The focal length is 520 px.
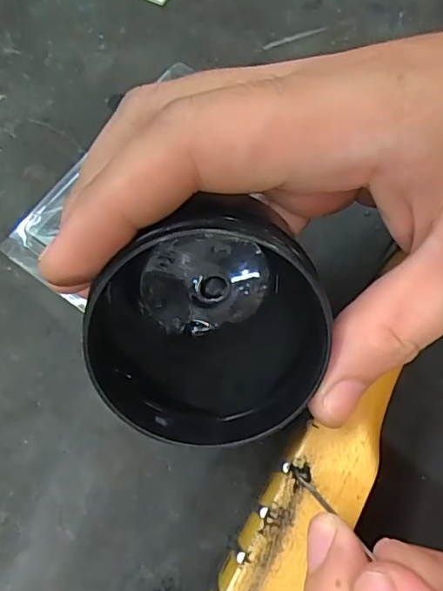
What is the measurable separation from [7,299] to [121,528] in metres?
0.110

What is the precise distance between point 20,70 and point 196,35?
0.323ft

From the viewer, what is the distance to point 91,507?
205mm

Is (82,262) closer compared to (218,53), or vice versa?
(82,262)

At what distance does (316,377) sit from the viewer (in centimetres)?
14.6

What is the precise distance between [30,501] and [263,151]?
0.546 ft

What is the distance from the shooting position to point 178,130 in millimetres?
119

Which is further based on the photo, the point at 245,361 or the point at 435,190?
the point at 245,361

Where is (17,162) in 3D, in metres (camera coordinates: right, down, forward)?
(-0.101, -0.066, 0.262)

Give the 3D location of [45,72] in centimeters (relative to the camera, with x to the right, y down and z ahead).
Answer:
(-9.5, -12.1, 28.4)

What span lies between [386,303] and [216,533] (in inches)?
4.61

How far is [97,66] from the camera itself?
285mm

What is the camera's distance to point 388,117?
11.7 centimetres

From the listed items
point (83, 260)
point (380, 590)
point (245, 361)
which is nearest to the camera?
point (380, 590)

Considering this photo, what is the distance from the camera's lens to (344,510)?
15.3 cm

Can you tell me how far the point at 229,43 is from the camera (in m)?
0.289

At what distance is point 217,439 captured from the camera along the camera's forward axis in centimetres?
15.5

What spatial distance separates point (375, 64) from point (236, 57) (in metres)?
0.186

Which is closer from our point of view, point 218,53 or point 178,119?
point 178,119

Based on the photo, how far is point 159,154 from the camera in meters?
0.121

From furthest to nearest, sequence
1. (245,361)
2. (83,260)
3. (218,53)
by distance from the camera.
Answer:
(218,53), (245,361), (83,260)

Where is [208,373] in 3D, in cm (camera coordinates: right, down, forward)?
(-0.4, 2.7, 17.8)

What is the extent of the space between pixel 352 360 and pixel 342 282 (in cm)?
7.2
